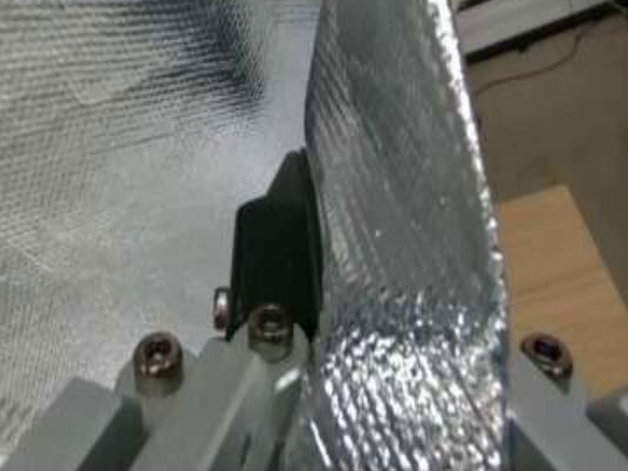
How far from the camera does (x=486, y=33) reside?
2.739 m

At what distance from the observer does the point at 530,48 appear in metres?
2.741

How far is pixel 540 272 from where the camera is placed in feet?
2.082

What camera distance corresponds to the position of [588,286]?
59.9 centimetres

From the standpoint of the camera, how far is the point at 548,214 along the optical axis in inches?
27.20

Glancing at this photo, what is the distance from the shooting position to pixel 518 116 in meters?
2.366
